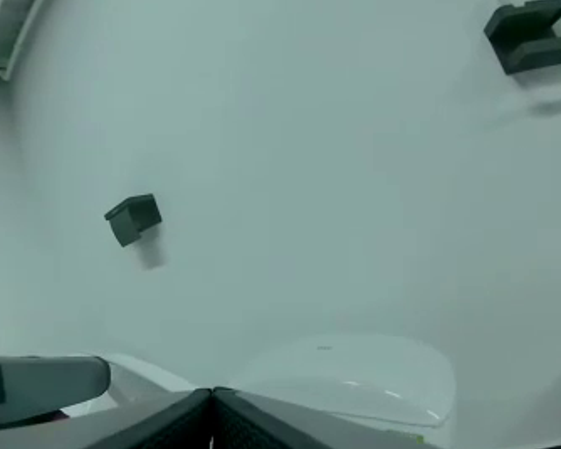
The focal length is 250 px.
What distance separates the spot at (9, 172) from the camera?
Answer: 107 centimetres
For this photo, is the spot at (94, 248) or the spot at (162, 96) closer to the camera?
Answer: The spot at (162, 96)
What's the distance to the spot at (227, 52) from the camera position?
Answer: 60 centimetres
